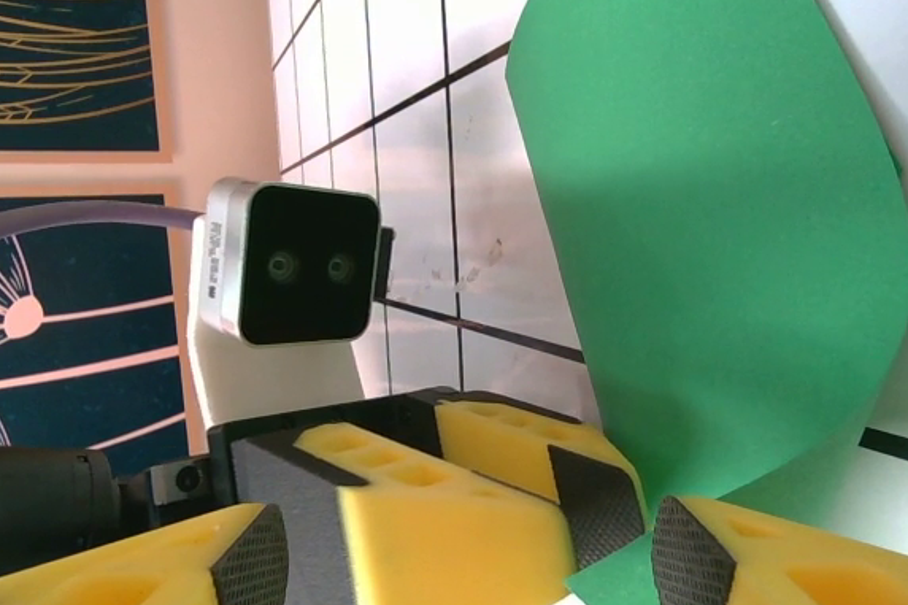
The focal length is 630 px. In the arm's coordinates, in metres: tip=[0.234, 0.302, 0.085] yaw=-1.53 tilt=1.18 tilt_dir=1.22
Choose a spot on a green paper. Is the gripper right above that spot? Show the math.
Green paper: at (716, 177)
Where the gripper would land: (806, 455)
Offset right in the picture ≈ -0.022 m
Offset up in the picture ≈ 0.055 m
Picture right, in the arm's axes = (cos(yaw), sin(yaw)) = (cos(-1.53), sin(-1.53)) = (0.041, -0.999)
Picture up, in the arm's axes = (-sin(yaw), cos(yaw)) = (0.999, 0.041)
Move = offset right × picture right + offset up × picture up = -0.022 × (0.041, -0.999) + 0.055 × (0.999, 0.041) = (0.054, 0.024) m
New position = tip + move = (0.234, 0.302) + (0.054, 0.024) = (0.288, 0.326) m
Length of the move = √(0.054² + 0.024²) = 0.059 m
Lined up (within 0.02 m)? 0.059 ≥ 0.02, so no
